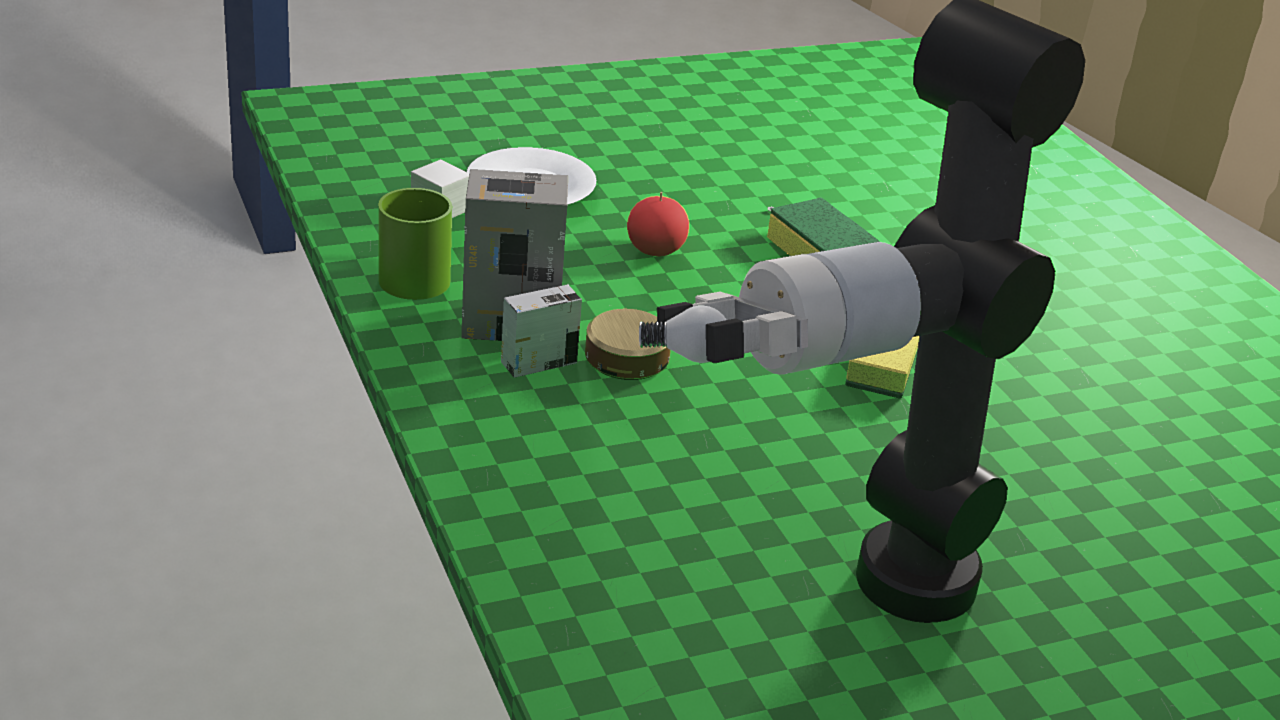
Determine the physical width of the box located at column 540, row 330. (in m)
That'd be about 0.08 m.

